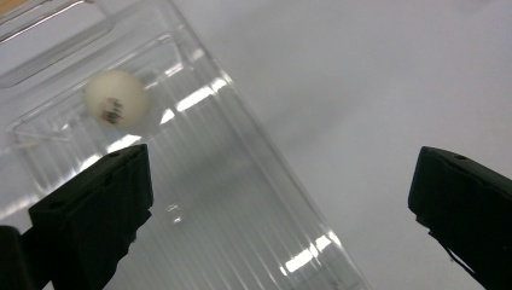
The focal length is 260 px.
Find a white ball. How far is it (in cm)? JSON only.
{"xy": [116, 99], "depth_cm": 18.7}
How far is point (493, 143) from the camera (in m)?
0.217
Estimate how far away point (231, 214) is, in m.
0.202
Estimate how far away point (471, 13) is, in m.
0.227
